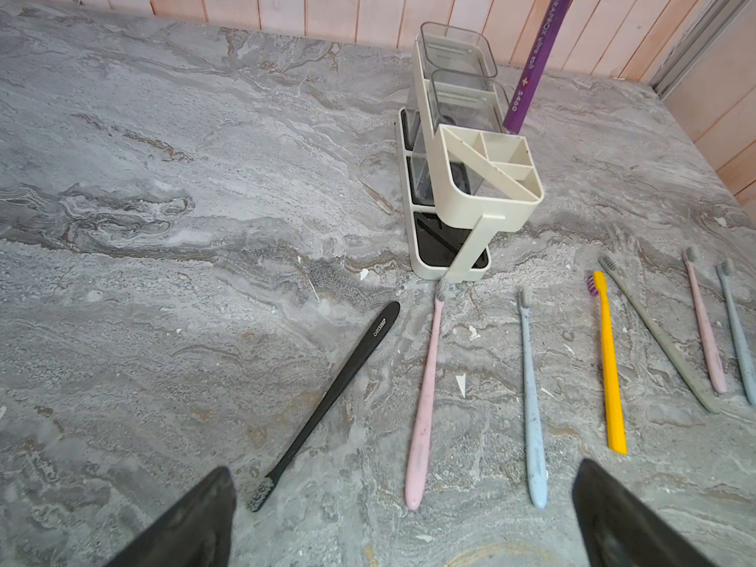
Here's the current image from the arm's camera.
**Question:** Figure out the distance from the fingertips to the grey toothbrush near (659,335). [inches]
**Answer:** 15.4 inches

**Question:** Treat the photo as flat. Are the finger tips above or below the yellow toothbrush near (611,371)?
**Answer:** Below

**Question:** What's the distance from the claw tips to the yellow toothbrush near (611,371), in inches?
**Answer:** 12.1 inches

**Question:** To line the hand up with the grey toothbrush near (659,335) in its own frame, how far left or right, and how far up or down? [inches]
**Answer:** Right 10.9 inches, down 5.1 inches

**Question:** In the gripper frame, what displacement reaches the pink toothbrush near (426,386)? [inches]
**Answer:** Right 0.8 inches, down 4.5 inches, forward 6.2 inches

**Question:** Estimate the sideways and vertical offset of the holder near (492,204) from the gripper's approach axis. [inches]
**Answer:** Right 2.6 inches, up 0.8 inches

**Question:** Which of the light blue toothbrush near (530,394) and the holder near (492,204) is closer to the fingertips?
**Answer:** The holder

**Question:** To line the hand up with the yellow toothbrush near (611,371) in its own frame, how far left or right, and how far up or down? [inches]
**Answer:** Right 7.8 inches, down 5.2 inches

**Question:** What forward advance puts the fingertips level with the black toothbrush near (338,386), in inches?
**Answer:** 5.7 inches

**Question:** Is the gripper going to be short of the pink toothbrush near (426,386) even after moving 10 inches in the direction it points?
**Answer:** No

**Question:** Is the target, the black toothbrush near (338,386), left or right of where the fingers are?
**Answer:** Left

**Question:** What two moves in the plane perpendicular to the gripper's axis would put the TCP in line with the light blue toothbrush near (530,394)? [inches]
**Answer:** Right 4.4 inches, down 5.2 inches

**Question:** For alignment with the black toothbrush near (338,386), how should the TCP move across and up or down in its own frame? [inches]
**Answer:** Left 2.1 inches, down 4.1 inches

